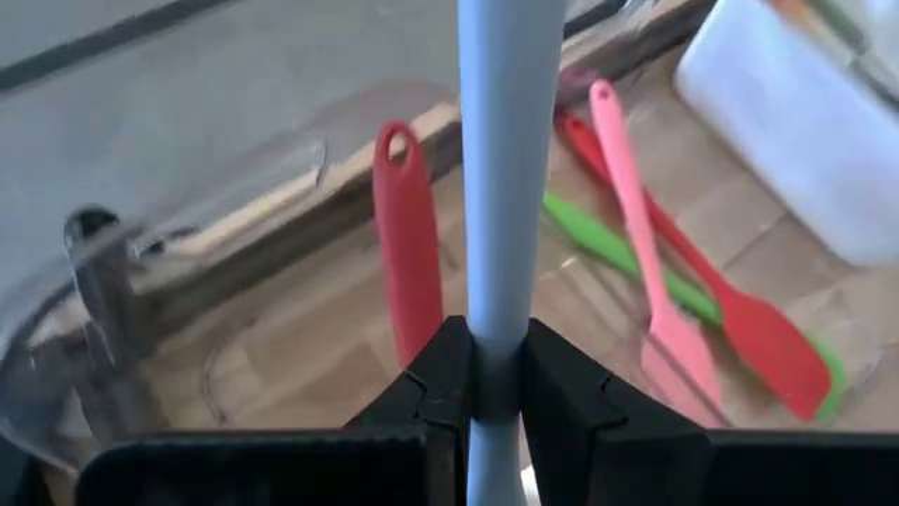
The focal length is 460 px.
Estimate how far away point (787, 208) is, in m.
0.286
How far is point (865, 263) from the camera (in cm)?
27.0
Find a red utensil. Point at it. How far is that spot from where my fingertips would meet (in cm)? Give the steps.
Where the fingertips would meet: pixel (495, 336), depth ≈ 11.0 cm
Red utensil: pixel (409, 241), depth ≈ 17.3 cm
Ahead = object depth − fingertip depth = 17.3 − 11.0 = 6.3 cm
Right of the fingertips ≈ -2.7 cm
Down from the fingertips ≈ -2.5 cm
Total distance = √(ahead² + right² + down²) = √(6.3² + (-2.7)² + (-2.5)²) = 7.3 cm
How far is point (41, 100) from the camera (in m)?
1.164
